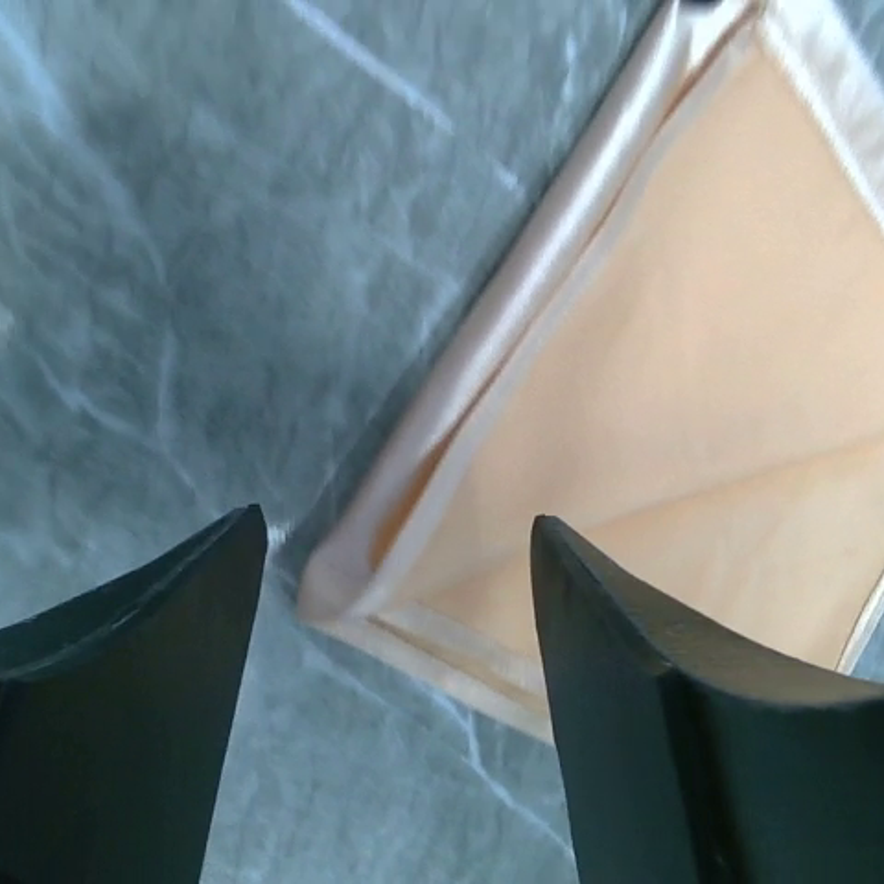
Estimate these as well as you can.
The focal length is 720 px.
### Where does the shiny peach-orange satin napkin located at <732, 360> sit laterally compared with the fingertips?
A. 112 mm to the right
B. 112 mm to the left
A. 112 mm to the right

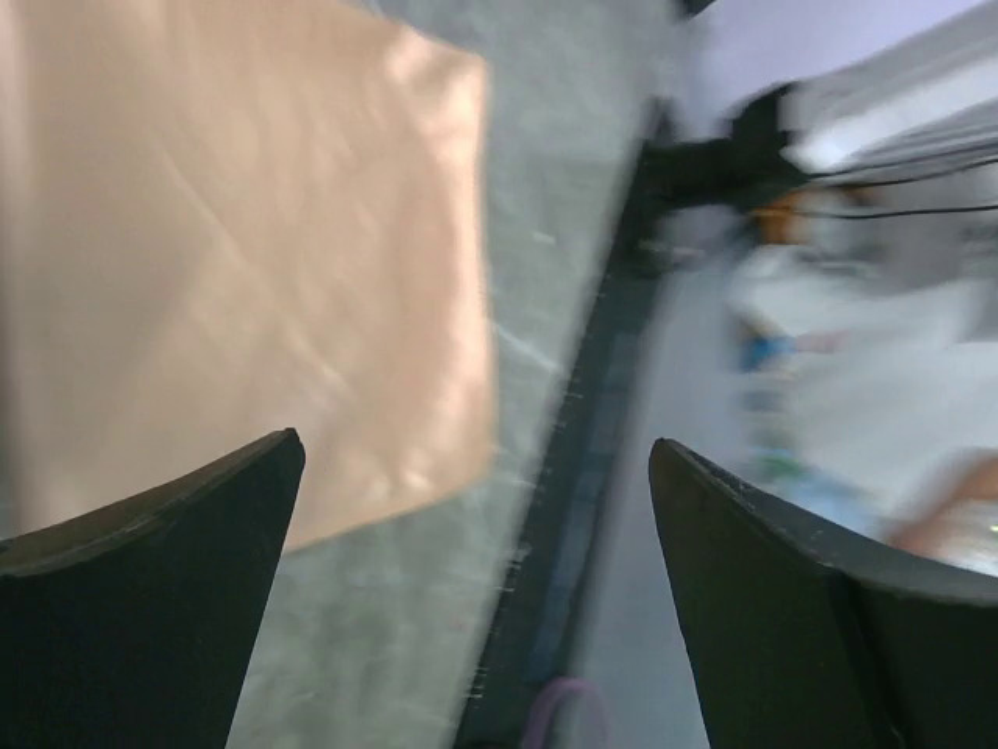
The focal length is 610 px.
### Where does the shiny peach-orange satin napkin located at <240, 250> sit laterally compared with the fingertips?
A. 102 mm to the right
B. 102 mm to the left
B. 102 mm to the left

